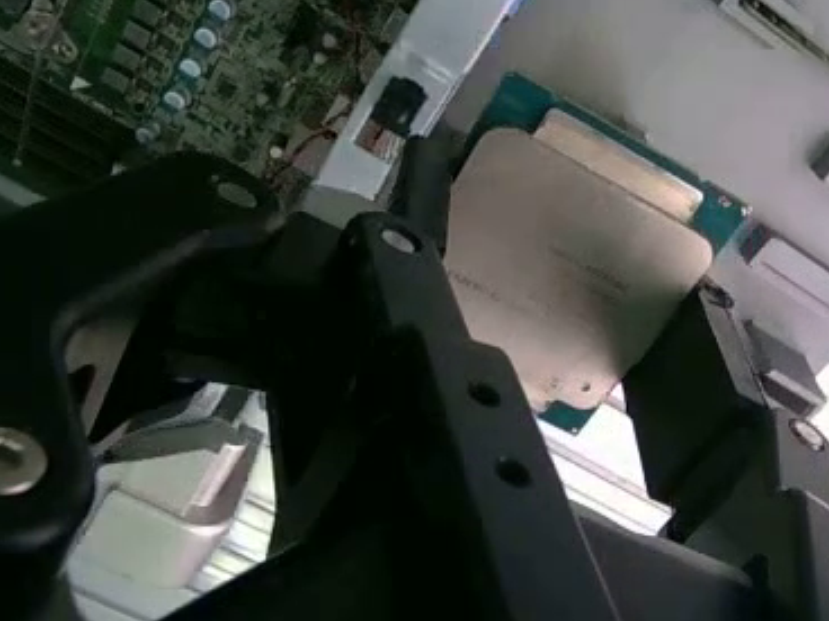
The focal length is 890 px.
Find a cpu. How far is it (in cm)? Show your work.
Location: (582, 271)
Endpoints: (457, 172), (661, 328)
Span in pixels = sqrt((661 - 457)**2 + (328 - 172)**2) = 257 px
Physical span ~ 4.2 cm
Depth = focal length * physical span / span in pixels = 890 * 4.2 / 257 = 14.5 cm
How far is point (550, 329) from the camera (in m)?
0.15
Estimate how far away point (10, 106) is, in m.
0.35
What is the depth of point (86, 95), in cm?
35.3
